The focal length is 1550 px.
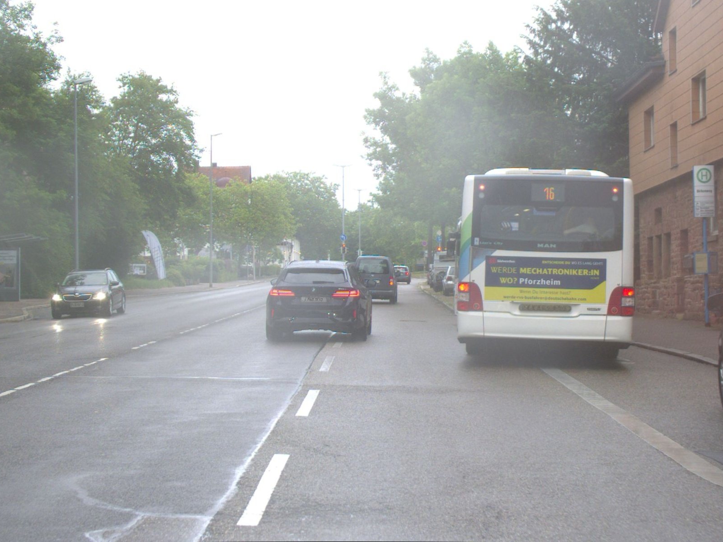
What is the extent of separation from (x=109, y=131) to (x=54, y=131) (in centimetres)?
287

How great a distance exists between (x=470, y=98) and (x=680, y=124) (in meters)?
12.6

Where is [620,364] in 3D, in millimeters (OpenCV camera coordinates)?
(3819, 1365, 22913)

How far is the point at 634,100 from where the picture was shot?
46059mm

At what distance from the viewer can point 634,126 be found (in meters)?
45.6

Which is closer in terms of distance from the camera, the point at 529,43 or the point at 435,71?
the point at 529,43

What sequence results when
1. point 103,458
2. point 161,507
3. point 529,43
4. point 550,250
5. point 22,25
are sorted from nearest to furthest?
point 161,507, point 103,458, point 550,250, point 529,43, point 22,25

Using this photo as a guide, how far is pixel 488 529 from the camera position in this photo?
8.88m

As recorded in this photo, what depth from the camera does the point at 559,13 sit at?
47245 millimetres

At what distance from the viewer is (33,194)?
70.7 meters

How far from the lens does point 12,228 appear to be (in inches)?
2802

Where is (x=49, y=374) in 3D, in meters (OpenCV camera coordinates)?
(-4.04, 1.33, 19.99)

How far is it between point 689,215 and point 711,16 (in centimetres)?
591

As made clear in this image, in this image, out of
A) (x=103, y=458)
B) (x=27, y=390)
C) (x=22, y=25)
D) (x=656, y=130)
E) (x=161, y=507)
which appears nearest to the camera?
(x=161, y=507)

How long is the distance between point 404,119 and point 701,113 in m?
27.4

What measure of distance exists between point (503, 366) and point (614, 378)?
220cm

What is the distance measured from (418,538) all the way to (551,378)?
38.6 ft

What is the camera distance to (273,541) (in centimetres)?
843

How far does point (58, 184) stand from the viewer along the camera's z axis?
76399mm

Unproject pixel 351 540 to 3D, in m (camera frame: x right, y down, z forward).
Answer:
(-0.05, 1.47, 8.50)

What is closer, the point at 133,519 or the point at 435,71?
the point at 133,519

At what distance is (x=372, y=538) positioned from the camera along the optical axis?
8604 mm

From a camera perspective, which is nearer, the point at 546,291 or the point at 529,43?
the point at 546,291
